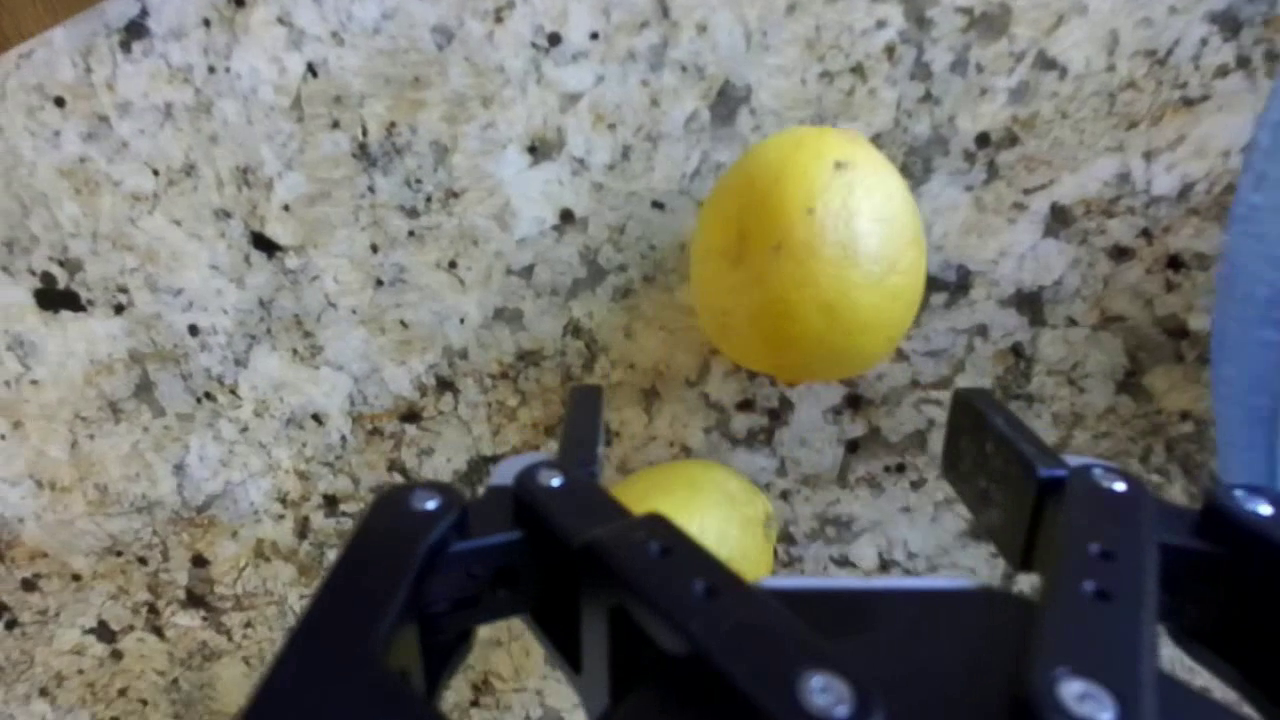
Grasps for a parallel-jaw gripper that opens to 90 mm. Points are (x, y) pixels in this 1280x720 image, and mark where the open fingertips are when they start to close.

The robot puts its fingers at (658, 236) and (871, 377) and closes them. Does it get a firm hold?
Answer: Yes

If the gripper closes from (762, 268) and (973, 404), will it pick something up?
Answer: No

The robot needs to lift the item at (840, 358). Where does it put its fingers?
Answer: [[665, 331], [943, 163]]

